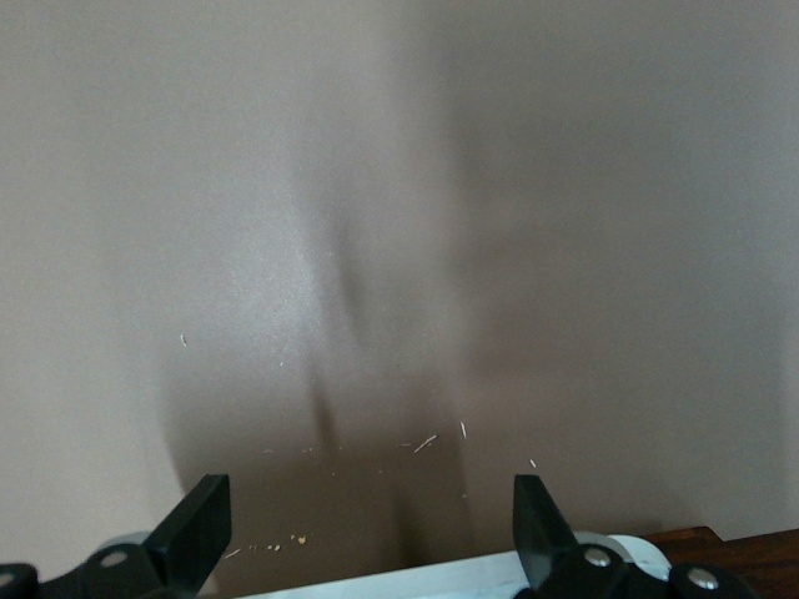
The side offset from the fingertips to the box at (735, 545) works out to 209 millimeters to the right.
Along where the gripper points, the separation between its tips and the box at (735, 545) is 115 millimeters.
